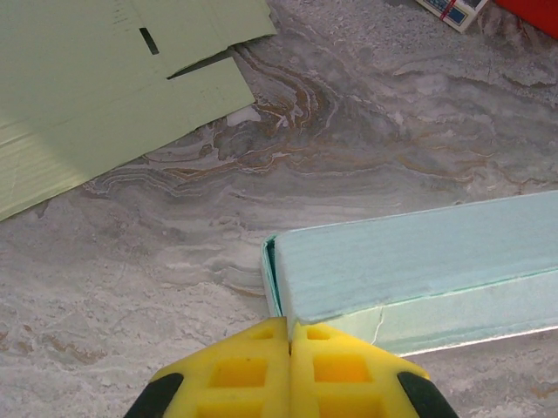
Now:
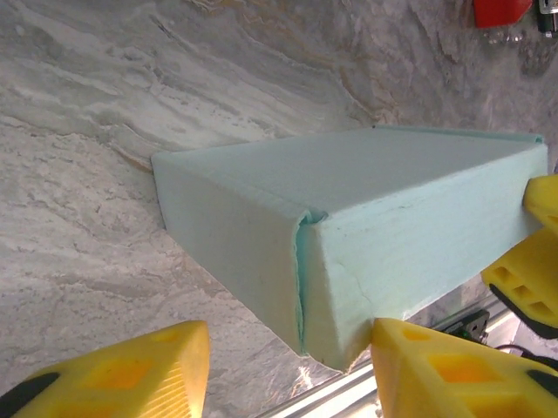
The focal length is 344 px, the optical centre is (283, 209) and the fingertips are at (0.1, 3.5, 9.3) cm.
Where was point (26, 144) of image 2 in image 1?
[176, 297]
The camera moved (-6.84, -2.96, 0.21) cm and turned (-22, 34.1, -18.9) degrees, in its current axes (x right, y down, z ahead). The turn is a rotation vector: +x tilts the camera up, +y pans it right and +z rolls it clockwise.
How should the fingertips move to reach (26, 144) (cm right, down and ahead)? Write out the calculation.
In image 1: (176, 297)
Lens distortion: small
Without the rotation = (176, 297) rotated by (22, -34.1, 18.9) degrees = (-159, 62)
Shift in x = -159 - 26 = -185 px
Pixels from centre = -159 - 283 = -442 px
Depth = (focal length * move right - pixels from centre * move ahead) / shift = (344 * (-6.84) - (-442) * 0.21) / (-185) = (-2352.96 - (-92.82)) / (-185) = -2260.14 / (-185) = 12.2 cm
Right of the camera ≈ -9.3 cm
Down from the camera ≈ -2.3 cm
From the fingertips = (right, down, depth) - fingertips = (-9.3, -2.3, 12.2) - (0.1, 3.5, 9.3) = (-9.4, -5.8, 2.9) cm
Is that point where the fingertips would close? no
